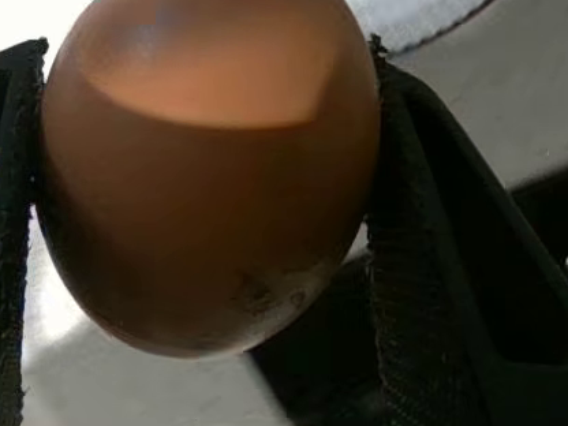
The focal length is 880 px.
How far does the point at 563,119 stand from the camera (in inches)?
15.18

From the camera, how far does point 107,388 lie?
43.2 cm

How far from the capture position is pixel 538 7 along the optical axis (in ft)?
1.191

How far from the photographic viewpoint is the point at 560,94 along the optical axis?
1.250 ft

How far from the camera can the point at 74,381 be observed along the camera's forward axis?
428 millimetres

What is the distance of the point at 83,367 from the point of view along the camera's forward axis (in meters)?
0.425

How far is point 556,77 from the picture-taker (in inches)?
14.86
